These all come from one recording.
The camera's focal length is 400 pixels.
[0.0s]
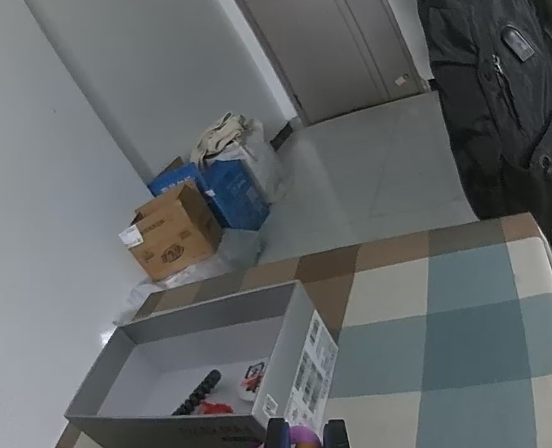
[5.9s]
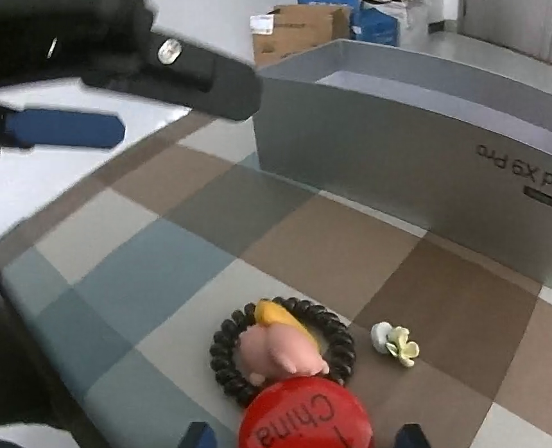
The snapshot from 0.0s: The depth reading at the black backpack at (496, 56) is 0.33 m.
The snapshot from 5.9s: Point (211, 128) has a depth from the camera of 0.30 m.
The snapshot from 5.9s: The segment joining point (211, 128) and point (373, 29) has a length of 1.18 m.
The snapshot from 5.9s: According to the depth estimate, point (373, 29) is 1.24 m from the camera.
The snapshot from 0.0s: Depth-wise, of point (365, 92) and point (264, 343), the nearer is point (264, 343).
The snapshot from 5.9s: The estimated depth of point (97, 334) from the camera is 0.16 m.
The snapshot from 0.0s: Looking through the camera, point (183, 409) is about 0.25 m away.
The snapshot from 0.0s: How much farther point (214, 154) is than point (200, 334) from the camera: 1.27 m.
